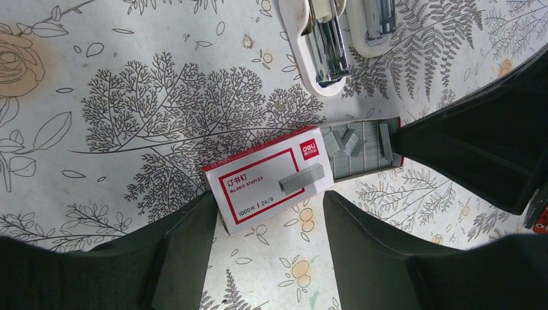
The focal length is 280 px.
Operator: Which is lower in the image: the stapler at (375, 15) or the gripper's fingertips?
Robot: the gripper's fingertips
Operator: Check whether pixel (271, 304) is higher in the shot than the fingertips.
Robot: no
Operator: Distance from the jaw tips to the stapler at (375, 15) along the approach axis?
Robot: about 0.090 m
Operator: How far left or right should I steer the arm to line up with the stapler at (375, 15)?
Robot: 0.062 m right
